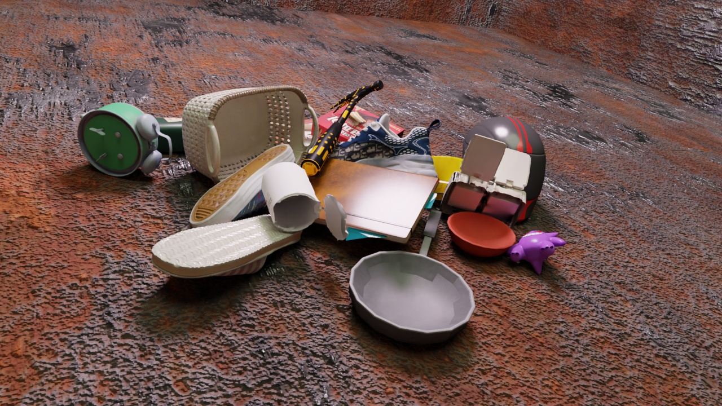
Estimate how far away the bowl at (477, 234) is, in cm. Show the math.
Edge pixels: (447, 221), (515, 241)
Real size across the line of sight ≈ 12.8 cm
Size in the image = √((515 - 447)² + (241 - 221)²) = 71 px
Focal length ≈ 520 px
Distance = focal length · real size / size in the image = 520 · 12.8 / 71 = 93.7 cm
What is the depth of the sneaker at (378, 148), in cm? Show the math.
Edge pixels: (330, 155), (434, 167)
Real size across the line of sight ≈ 20.2 cm
Size in the image = √((434 - 330)² + (167 - 155)²) = 105 px
Distance = focal length · real size / size in the image = 520 · 20.2 / 105 = 100.0 cm
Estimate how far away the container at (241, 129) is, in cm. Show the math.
Edge pixels: (184, 146), (315, 113)
Real size across the line of sight ≈ 25.9 cm
Size in the image = √((315 - 184)² + (146 - 113)²) = 135 px
Distance = focal length · real size / size in the image = 520 · 25.9 / 135 = 99.8 cm
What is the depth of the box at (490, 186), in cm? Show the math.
Edge pixels: (475, 134), (451, 213)
Real size across the line of sight ≈ 15.3 cm
Size in the image = √((475 - 451)² + (213 - 134)²) = 83 px
Distance = focal length · real size / size in the image = 520 · 15.3 / 83 = 95.9 cm
